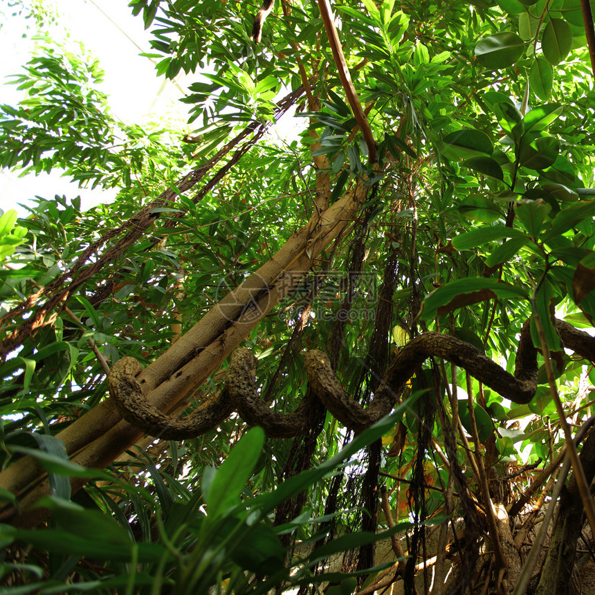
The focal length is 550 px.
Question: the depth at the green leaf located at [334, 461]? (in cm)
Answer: 83.8 cm.

